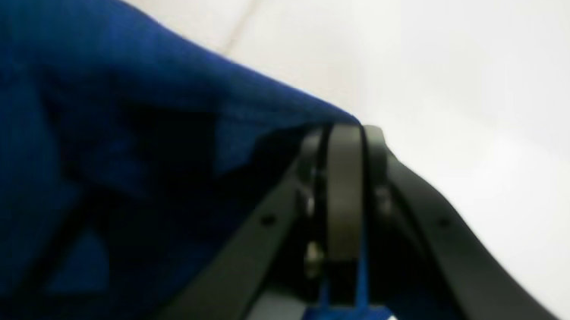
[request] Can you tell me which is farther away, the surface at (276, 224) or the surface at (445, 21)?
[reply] I'd go with the surface at (445, 21).
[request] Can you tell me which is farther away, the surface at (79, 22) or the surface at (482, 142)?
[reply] I'd go with the surface at (482, 142).
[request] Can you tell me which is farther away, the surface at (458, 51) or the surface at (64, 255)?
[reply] I'd go with the surface at (458, 51).
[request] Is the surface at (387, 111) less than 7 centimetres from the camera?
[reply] Nope
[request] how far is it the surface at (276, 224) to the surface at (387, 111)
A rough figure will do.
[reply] 9 centimetres or so.
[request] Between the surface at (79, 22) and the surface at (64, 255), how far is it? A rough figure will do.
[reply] About 6 centimetres apart.
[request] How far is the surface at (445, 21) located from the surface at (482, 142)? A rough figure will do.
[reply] Just about 6 centimetres.
